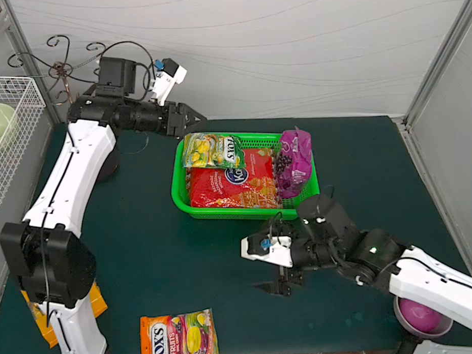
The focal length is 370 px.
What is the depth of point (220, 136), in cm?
105.0
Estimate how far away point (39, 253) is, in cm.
51.4
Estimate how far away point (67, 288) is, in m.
0.50
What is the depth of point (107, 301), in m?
0.85
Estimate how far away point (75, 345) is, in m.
0.59
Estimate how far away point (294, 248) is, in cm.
65.6
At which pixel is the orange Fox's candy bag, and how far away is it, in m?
(172, 344), 0.782 m
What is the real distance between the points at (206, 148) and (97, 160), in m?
0.47
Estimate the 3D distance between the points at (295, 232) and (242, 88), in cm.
61.8
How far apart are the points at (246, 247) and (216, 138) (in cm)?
46.3
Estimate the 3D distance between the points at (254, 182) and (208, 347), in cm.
40.0
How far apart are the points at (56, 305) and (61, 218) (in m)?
0.14
